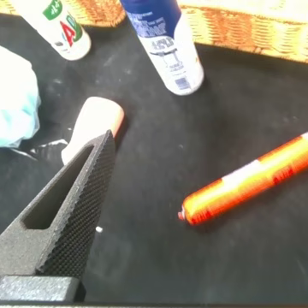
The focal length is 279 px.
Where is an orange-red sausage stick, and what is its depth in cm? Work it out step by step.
Pixel: (256, 175)
Opposite edges: (254, 160), (269, 188)
Size in the image = sqrt((269 - 254)**2 + (188 - 160)**2) = 32 px
Real size ~ 3.0 cm
Distance = focal length * real size / size in the image = 279 * 3.0 / 32 = 26.2 cm
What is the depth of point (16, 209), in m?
0.359
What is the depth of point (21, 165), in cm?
38.1
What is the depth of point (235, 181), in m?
0.274
